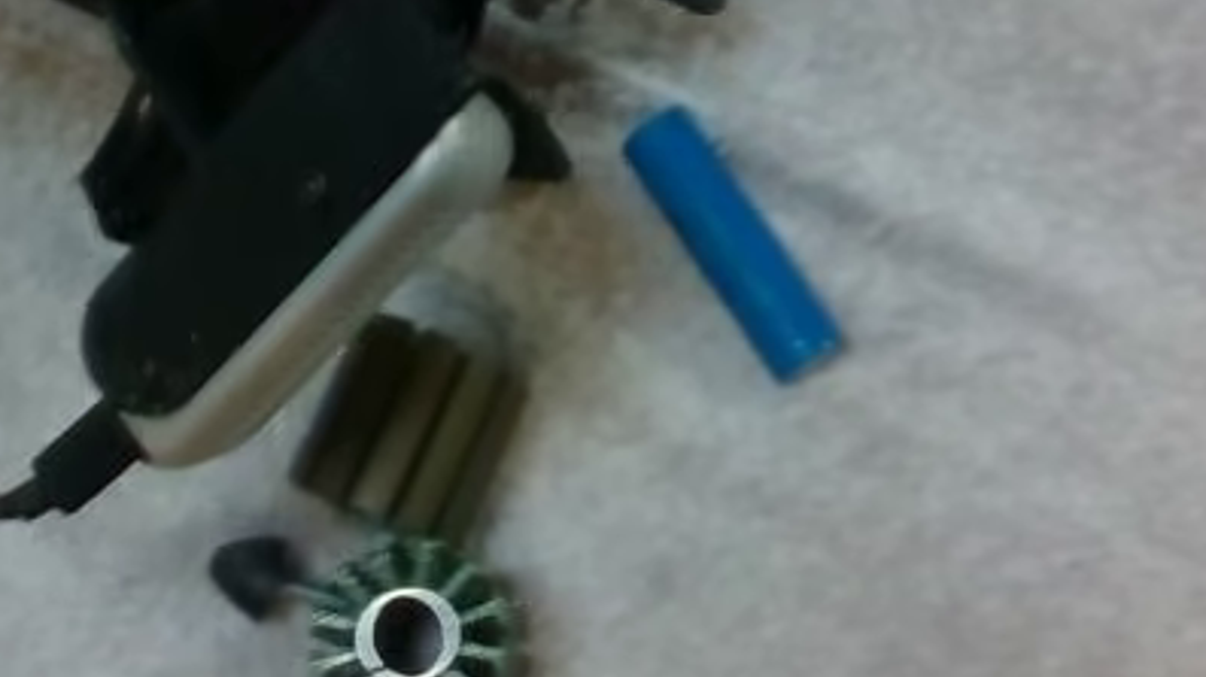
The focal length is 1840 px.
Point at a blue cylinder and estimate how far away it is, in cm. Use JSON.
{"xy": [688, 180], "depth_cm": 40.5}
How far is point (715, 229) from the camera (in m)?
0.402
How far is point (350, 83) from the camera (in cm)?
28.0
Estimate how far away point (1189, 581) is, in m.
0.386
